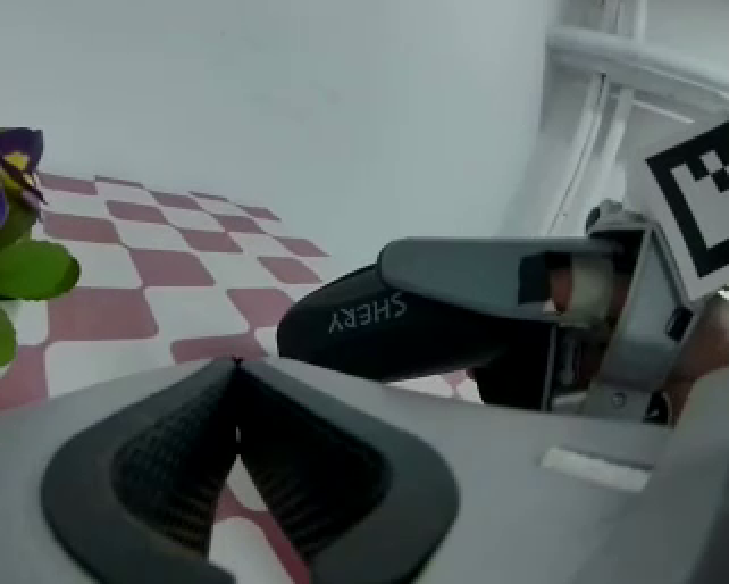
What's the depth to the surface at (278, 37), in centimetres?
52.1 cm
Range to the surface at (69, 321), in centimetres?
18.5 cm
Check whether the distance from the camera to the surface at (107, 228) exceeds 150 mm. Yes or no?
yes
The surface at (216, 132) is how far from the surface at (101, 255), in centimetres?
38.4 cm
